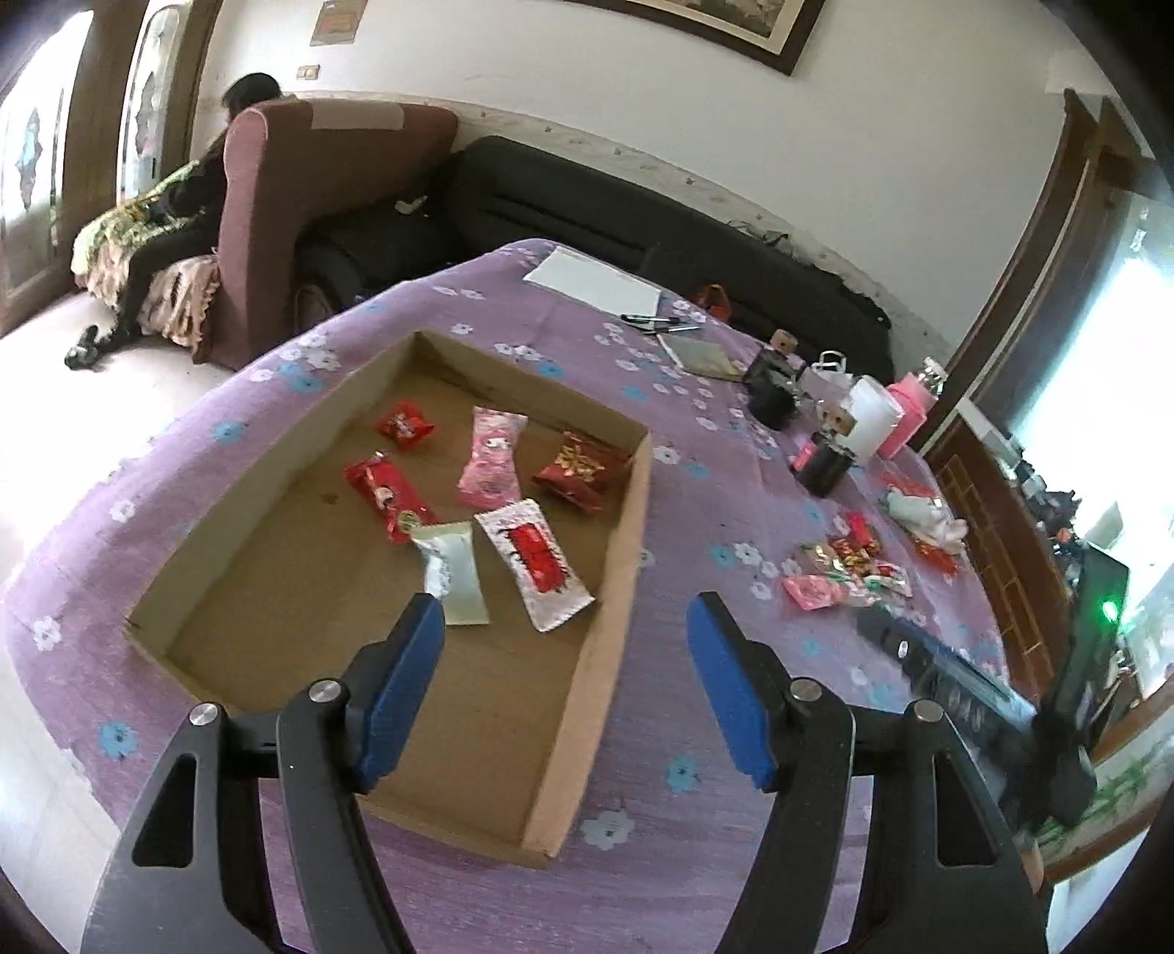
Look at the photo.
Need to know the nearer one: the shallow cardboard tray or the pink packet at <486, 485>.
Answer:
the shallow cardboard tray
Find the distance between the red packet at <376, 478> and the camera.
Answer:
24.2 centimeters
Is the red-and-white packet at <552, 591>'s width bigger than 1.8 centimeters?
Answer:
yep
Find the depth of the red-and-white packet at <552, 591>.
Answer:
24.3 centimeters
